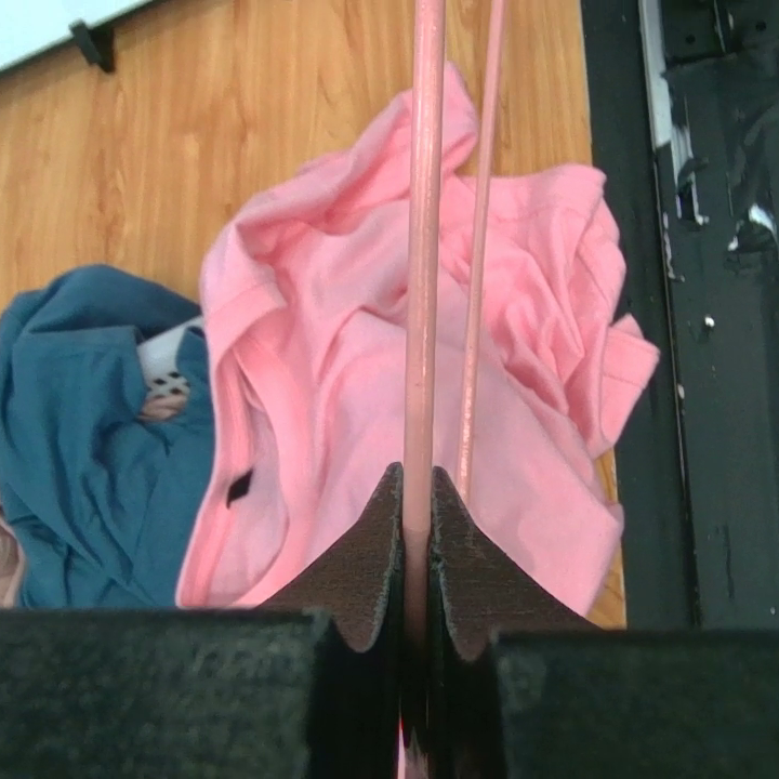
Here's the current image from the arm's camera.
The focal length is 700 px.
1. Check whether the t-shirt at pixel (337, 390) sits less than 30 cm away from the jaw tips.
yes
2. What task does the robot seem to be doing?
Handling clothes
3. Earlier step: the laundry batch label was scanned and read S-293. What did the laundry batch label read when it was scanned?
S-293
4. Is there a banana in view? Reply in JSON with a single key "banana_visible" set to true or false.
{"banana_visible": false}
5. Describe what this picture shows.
A gripper holds a thin pink rod over crumpled pink and blue clothes on a wood-grain surface, with a black strip along the right side.
